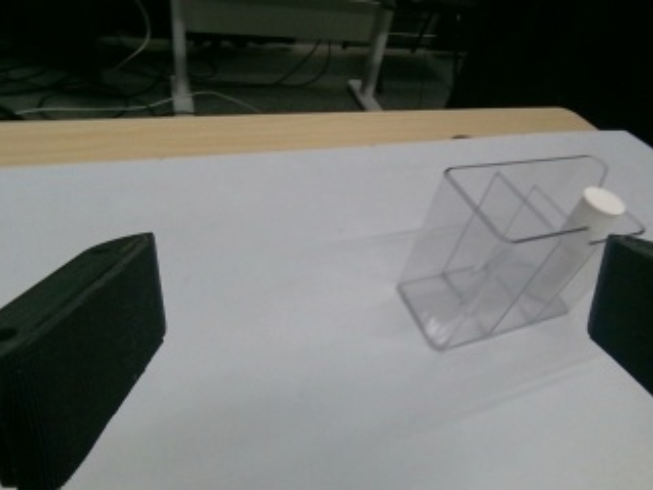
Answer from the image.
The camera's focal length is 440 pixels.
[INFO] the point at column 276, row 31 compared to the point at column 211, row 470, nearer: point at column 211, row 470
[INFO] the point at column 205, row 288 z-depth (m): 0.286
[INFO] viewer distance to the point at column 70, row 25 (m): 1.440
